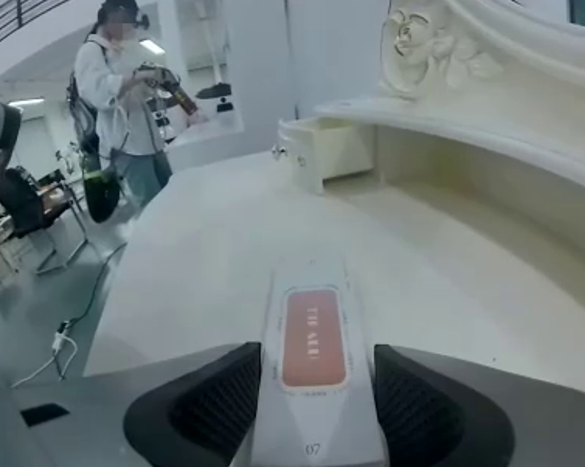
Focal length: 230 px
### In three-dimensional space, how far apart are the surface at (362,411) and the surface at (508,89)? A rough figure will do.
302 mm

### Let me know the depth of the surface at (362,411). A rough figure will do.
82 mm

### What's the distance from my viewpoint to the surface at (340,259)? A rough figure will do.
178 mm

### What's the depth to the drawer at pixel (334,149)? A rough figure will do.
261 mm

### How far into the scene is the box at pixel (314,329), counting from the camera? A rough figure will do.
112 mm

